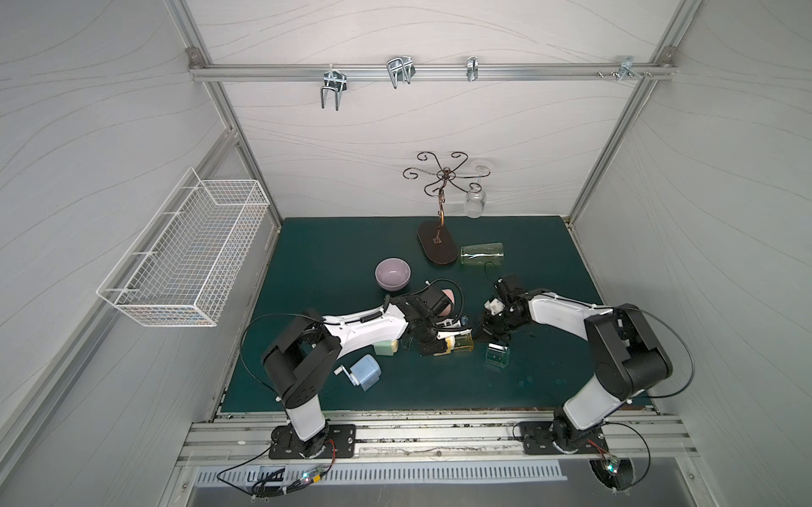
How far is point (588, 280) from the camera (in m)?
1.075
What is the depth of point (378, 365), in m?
0.809
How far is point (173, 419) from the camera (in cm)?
71.4
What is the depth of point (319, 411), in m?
0.603
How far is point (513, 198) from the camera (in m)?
1.179
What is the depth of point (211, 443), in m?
0.756
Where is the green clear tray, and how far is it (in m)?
(497, 354), 0.896 m
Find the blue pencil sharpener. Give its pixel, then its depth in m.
(365, 373), 0.781 m
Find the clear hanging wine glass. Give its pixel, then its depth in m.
(476, 201), 1.013 m
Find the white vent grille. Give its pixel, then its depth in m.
(381, 473), 0.712 m
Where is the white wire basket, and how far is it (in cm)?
(184, 268), 69.7 cm
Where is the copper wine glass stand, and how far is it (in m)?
(436, 237), 1.135 m
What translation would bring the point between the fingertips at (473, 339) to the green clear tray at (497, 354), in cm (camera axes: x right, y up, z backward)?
6.6, -4.2, 1.2
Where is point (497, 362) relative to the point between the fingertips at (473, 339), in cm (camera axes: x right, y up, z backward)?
6.1, -5.7, 3.3
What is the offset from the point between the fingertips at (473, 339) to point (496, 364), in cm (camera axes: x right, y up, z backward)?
5.9, -6.2, 3.3
